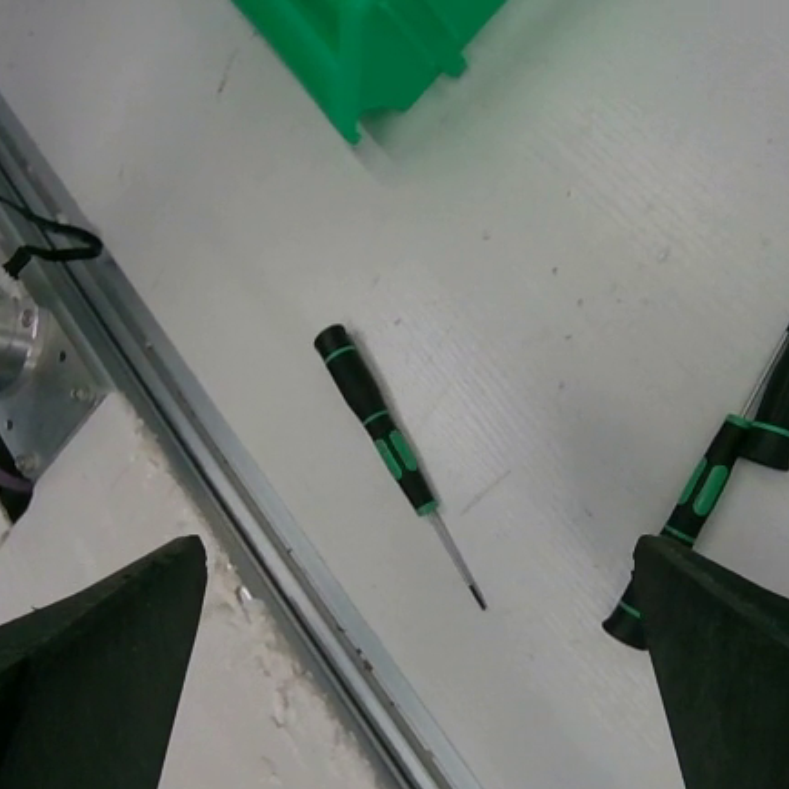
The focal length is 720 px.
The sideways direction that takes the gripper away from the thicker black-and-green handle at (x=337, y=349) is right.
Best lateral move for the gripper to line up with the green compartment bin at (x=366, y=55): left.
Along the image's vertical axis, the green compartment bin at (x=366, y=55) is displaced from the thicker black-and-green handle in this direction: up.
